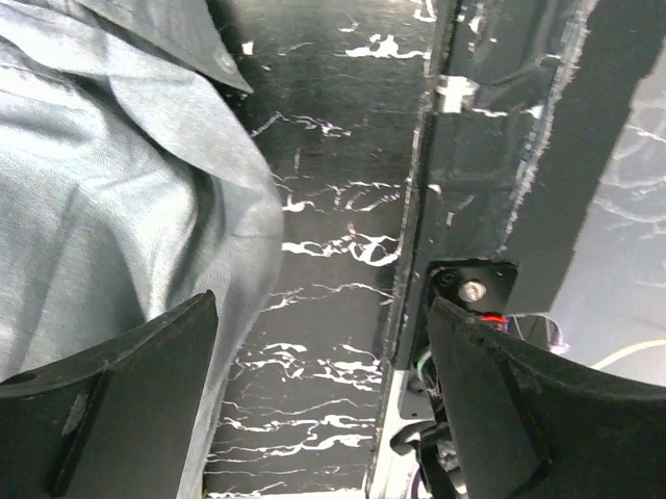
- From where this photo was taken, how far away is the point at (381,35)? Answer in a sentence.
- It's roughly 8.3 inches from the lens.
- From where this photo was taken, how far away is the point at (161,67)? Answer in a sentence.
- It's roughly 6.5 inches from the lens.
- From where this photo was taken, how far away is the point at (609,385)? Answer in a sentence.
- It's roughly 2.7 inches from the lens.
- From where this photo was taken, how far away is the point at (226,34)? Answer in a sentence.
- It's roughly 8.2 inches from the lens.
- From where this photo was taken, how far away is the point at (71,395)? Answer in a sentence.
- It's roughly 2.6 inches from the lens.
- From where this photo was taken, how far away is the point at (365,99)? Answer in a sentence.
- It's roughly 9.1 inches from the lens.
